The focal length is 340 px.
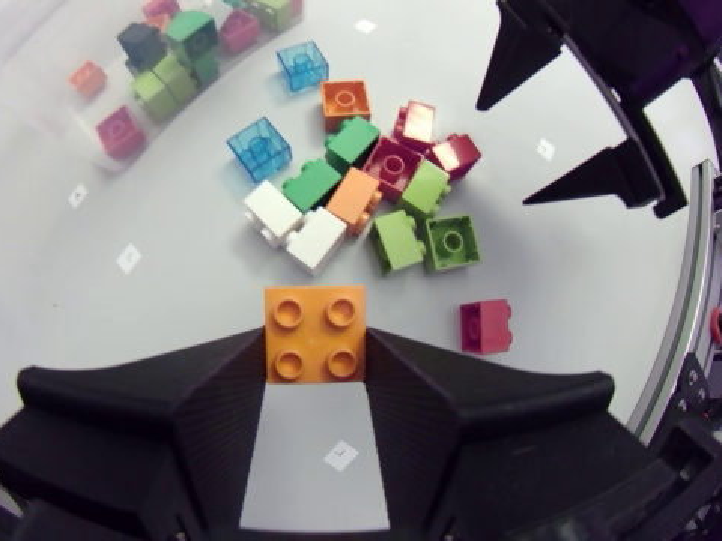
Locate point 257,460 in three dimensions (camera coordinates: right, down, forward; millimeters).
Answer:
(-62, 126, 190)

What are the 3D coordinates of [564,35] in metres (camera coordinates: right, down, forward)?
(0.123, -0.127, 0.133)

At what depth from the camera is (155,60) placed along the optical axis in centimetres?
15.7

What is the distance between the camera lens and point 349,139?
19.8 cm

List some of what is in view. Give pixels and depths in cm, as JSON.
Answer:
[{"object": "orange brick", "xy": [316, 334], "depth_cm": 10.6}]

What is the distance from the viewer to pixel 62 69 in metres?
0.100

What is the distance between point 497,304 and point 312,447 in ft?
0.469

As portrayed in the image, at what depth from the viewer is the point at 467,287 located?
0.730 ft

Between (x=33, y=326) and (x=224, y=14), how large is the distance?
0.291 meters

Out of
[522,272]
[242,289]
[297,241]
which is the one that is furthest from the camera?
[522,272]

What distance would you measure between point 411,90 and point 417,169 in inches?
3.36

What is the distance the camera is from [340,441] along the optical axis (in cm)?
19.8

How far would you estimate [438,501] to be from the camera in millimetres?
47

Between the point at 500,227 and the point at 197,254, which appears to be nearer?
the point at 197,254

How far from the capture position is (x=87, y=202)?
0.203 m

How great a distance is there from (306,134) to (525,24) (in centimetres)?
16.9

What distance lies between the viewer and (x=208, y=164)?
0.714ft

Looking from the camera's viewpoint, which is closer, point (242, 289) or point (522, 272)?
point (242, 289)
